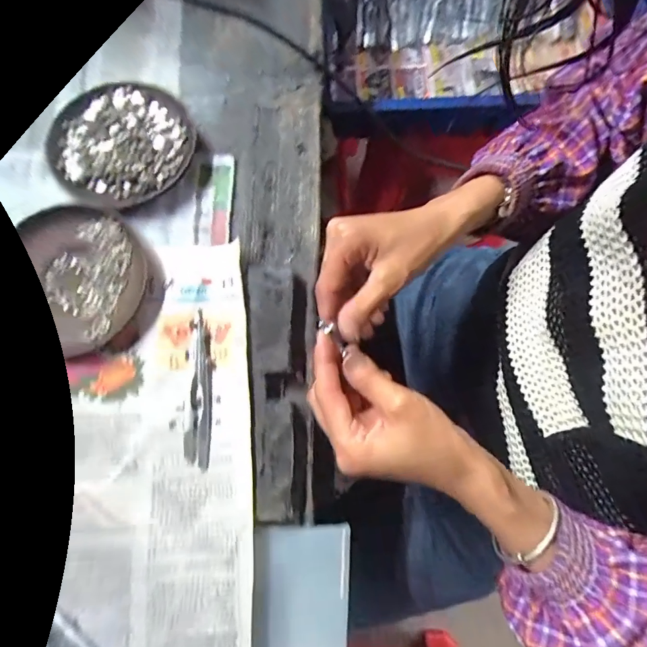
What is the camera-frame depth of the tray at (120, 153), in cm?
32.2
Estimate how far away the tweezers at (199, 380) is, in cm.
29.5
